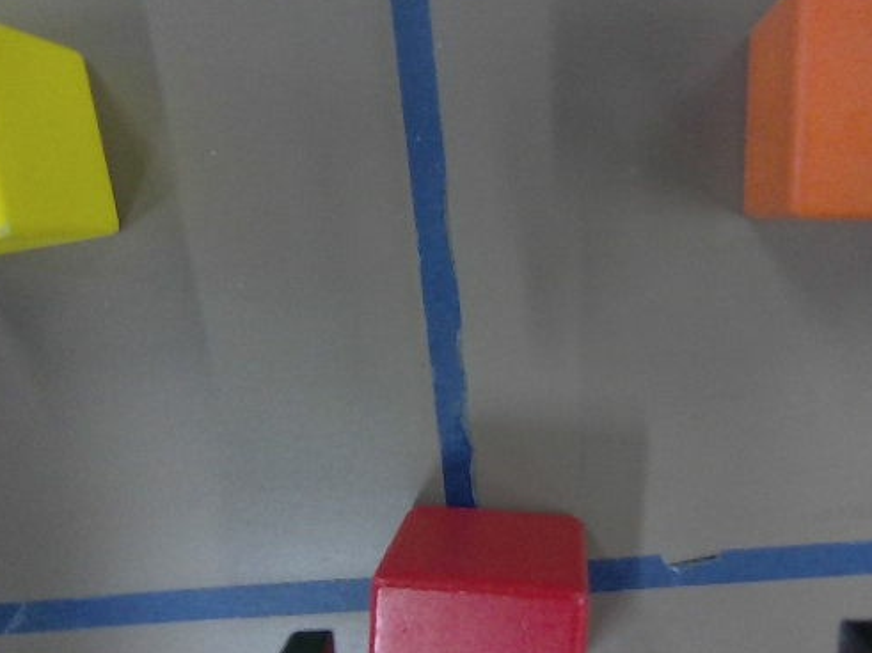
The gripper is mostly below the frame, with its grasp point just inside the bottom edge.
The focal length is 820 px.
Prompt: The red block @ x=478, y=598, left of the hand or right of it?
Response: With the gripper as reference, the red block @ x=478, y=598 sits to the left.

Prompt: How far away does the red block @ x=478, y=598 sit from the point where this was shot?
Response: From the viewpoint of this photo, the red block @ x=478, y=598 is 184 millimeters away.

